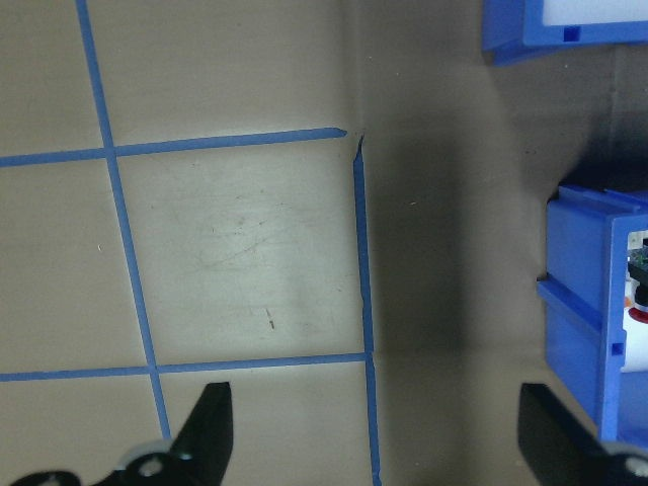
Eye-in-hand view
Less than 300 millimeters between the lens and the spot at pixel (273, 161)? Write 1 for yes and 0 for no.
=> 0
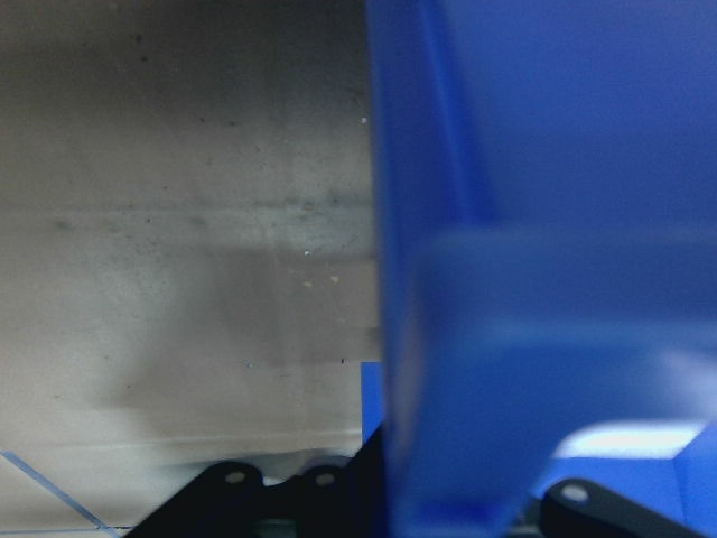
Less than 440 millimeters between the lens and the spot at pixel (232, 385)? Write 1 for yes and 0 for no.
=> 1
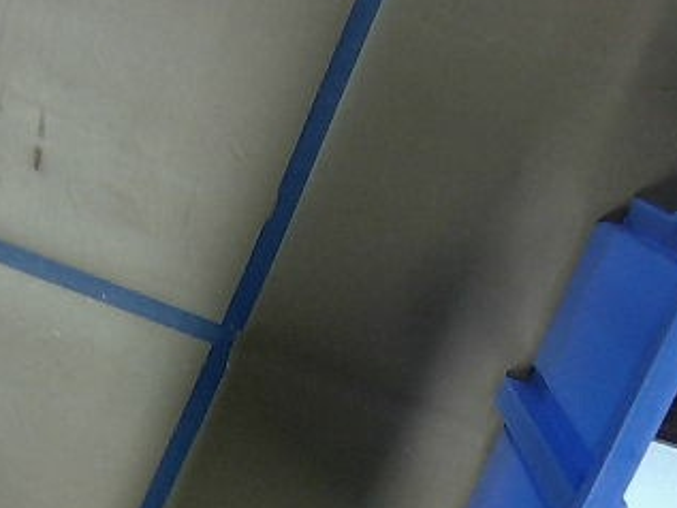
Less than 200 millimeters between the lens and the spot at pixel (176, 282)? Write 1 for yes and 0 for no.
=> 0
